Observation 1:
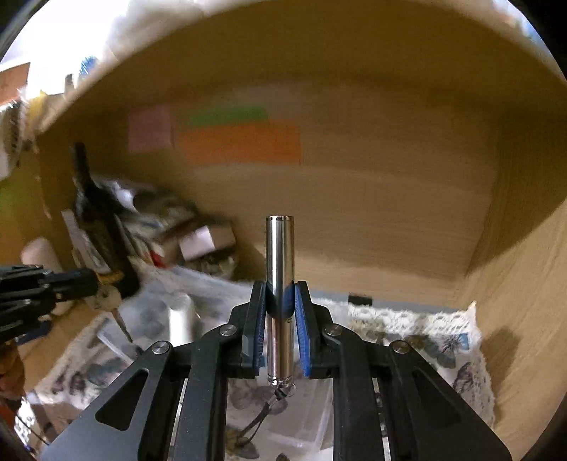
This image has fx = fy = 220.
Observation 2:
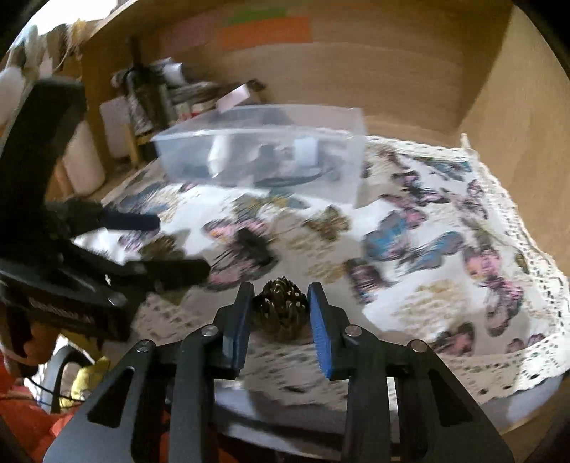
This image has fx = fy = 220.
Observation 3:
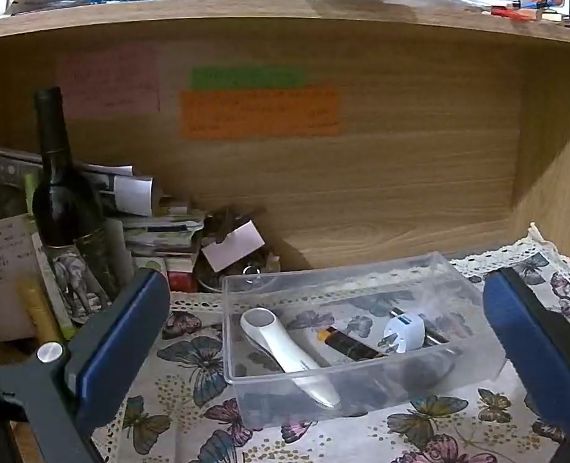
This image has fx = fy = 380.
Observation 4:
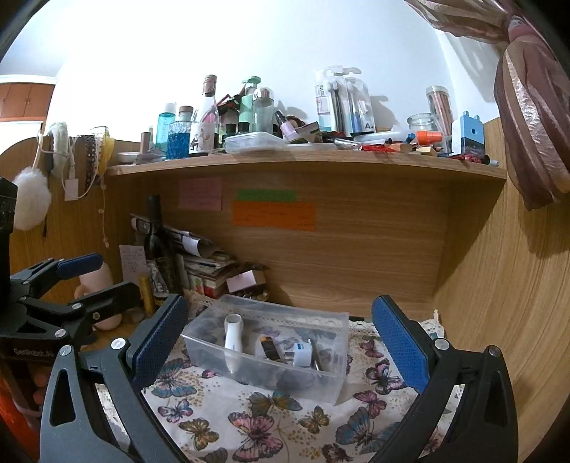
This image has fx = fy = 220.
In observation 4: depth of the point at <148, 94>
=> Roughly 22.4 inches.
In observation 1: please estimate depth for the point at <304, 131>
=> Roughly 11.0 inches.
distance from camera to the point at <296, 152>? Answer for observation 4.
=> Roughly 10.3 inches.
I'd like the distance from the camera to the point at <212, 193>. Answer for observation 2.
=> Roughly 9.9 inches.
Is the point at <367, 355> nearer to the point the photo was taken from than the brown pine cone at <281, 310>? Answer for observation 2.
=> Yes.
